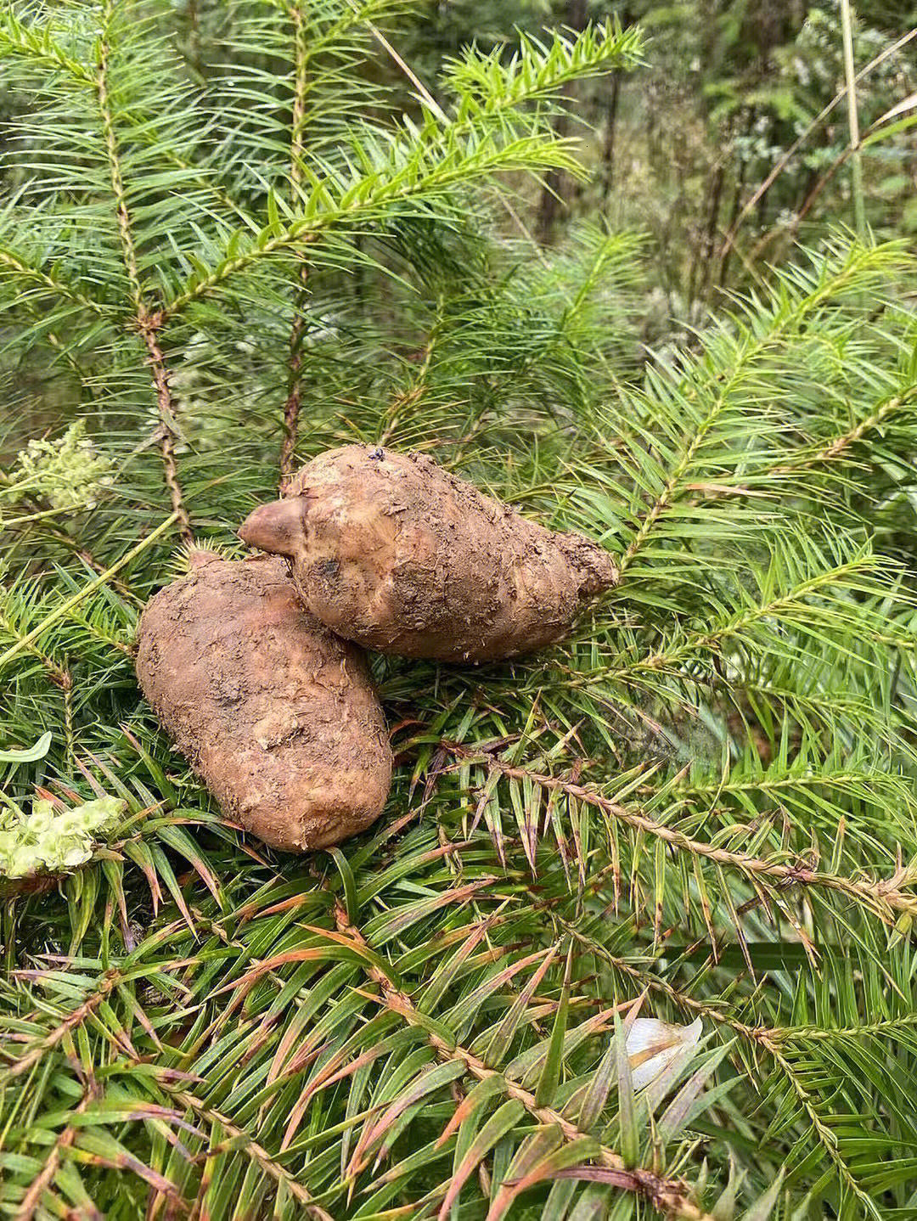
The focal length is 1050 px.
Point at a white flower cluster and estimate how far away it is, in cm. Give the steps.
Position in the image: (64, 469)
Edge pixels: (17, 463), (113, 476)
Size in the image = sqrt((113 - 17)^2 + (476 - 463)^2) = 97 px
True size ≈ 3.3 cm
Distance from the camera = focal length * true size / size in the image = 1050 * 3.3 / 97 = 35.7 cm
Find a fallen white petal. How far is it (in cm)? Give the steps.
Position in the image: (657, 1047)
Edge pixels: (630, 1066), (699, 1017)
Size in the image = sqrt((699 - 630)^2 + (1066 - 1017)^2) = 85 px
True size ≈ 2.3 cm
Distance from the camera = focal length * true size / size in the image = 1050 * 2.3 / 85 = 28.4 cm
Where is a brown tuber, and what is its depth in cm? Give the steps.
Position in the image: (426, 559)
Edge pixels: (254, 512), (613, 585)
Size in the image = sqrt((613 - 254)^2 + (585 - 512)^2) = 366 px
True size ≈ 11.0 cm
Distance from the camera = focal length * true size / size in the image = 1050 * 11.0 / 366 = 31.6 cm
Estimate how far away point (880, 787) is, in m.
0.34
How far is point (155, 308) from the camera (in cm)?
38.0
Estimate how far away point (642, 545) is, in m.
0.38
